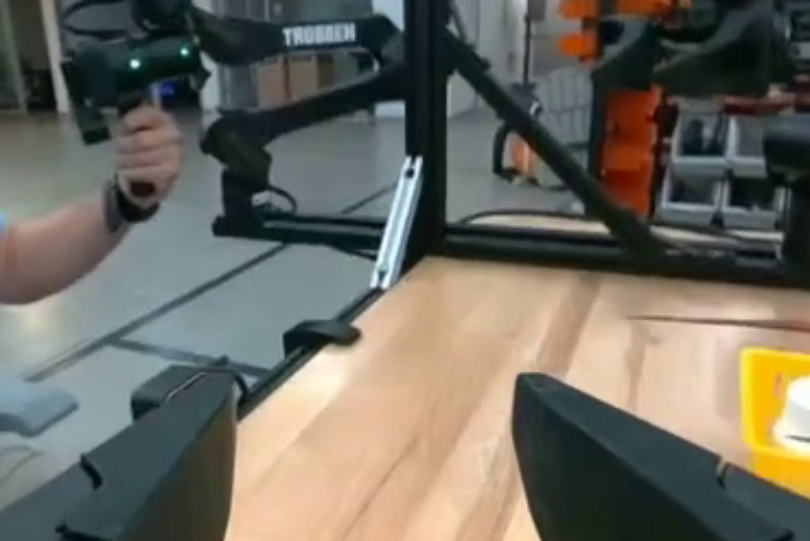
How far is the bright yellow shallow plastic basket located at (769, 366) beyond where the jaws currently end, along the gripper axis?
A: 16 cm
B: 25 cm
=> B
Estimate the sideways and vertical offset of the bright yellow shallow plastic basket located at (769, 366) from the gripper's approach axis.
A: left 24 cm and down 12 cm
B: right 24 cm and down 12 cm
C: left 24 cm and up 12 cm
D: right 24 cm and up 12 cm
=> B
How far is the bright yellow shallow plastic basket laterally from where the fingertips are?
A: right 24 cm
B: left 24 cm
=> A
